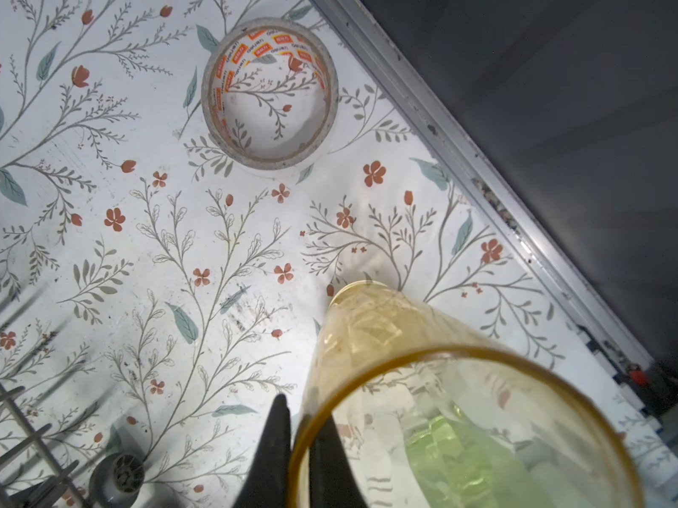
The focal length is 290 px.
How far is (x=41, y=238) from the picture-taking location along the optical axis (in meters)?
0.193

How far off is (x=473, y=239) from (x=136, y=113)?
0.261 metres

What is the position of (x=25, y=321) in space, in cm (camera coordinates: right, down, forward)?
(-24.8, 5.1, 19.5)

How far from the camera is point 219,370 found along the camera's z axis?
0.207 meters

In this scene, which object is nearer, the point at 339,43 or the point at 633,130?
the point at 633,130

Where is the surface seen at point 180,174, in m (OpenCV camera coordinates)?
(-0.119, -0.056, 0.198)

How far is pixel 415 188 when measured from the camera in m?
0.209

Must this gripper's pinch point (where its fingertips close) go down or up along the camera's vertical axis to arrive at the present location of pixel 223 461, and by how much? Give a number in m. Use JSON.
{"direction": "down", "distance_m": 0.100}

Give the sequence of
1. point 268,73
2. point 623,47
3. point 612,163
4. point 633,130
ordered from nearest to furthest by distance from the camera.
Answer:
1. point 623,47
2. point 633,130
3. point 612,163
4. point 268,73

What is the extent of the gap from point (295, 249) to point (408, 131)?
112 mm

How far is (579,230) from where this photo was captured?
23.1 cm

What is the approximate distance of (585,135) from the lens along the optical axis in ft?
0.574

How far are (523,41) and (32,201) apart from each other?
0.343m

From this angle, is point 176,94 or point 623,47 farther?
point 176,94

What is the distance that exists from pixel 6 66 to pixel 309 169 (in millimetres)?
250

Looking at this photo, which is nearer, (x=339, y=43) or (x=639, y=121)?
(x=639, y=121)

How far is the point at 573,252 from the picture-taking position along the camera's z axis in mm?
252

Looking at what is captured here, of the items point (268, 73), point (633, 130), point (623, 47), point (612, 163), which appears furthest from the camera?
point (268, 73)

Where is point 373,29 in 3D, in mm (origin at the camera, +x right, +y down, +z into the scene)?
(28, -176, 241)

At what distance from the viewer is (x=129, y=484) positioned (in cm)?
18.4

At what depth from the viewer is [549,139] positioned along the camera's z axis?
195mm

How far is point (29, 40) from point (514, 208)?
40.7cm

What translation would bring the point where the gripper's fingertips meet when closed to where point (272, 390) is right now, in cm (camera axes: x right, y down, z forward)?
(-3.7, 4.7, 11.5)

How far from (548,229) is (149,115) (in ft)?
1.072

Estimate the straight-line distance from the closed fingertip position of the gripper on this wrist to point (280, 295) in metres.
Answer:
0.118

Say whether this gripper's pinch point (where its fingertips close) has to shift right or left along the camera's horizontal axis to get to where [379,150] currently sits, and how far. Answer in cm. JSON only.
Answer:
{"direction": "right", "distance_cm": 4.1}

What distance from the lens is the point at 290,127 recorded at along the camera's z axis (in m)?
0.201
